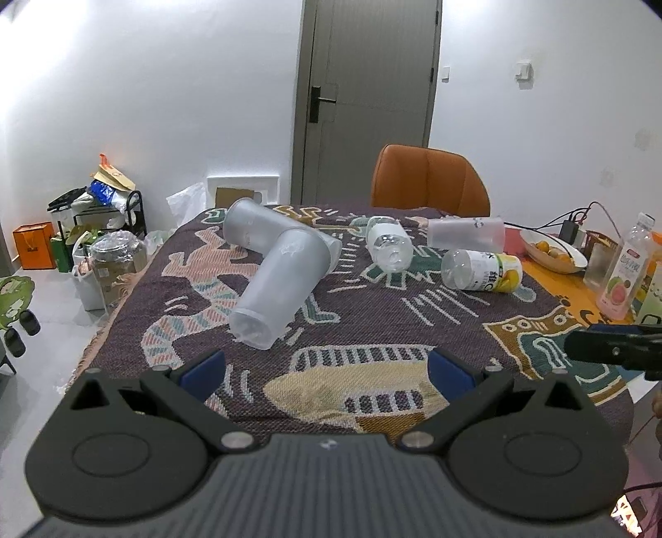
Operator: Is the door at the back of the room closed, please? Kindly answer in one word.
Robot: Yes
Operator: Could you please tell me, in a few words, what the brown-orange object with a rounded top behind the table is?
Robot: A chair
Operator: Point x=96, y=229: how much farther than the woven patterned tablecloth located at x=372, y=327? No need to be exact.
Robot: 114 centimetres
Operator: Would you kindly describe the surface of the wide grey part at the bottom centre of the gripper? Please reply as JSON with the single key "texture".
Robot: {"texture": "ridged"}
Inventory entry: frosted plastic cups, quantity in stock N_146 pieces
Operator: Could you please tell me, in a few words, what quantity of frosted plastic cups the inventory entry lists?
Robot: N_146 pieces
Operator: is the orange chair located at x=430, y=178 further away than 240 centimetres from cam
Robot: no
